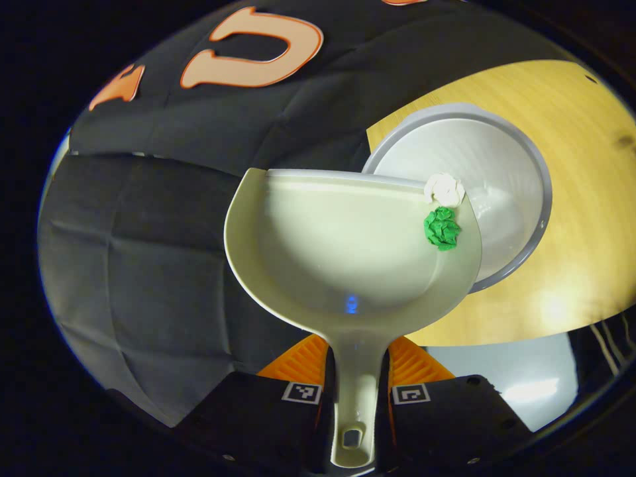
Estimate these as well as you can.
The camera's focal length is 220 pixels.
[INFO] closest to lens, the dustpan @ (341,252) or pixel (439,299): Pixel (439,299).
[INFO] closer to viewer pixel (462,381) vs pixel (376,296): Pixel (462,381).
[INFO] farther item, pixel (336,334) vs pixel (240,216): Pixel (240,216).
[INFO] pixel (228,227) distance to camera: 0.14 m.
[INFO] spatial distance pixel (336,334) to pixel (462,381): 0.07 m.
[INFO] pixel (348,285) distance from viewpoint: 0.15 m.
